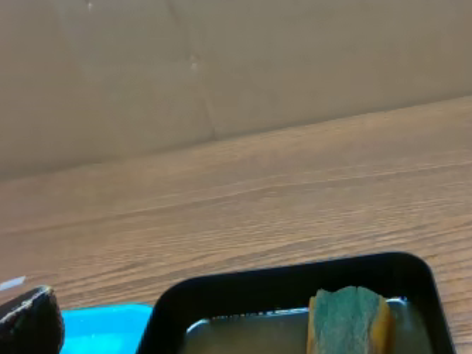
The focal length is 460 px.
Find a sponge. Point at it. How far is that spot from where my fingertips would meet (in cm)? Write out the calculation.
Where the fingertips would meet: pixel (277, 312), depth ≈ 9.5 cm
Sponge: pixel (349, 310), depth ≈ 28.4 cm
Forward = object depth − fingertip depth = 28.4 − 9.5 = 18.9 cm
Right of the fingertips ≈ 4.4 cm
Down from the fingertips ≈ 6.8 cm
Distance = √(forward² + right² + down²) = √(18.9² + 4.4² + 6.8²) = 20.6 cm
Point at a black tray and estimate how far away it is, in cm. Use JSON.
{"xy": [269, 289], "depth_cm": 32.7}
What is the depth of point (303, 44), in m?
0.590
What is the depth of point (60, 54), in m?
0.616
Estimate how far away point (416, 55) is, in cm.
58.7
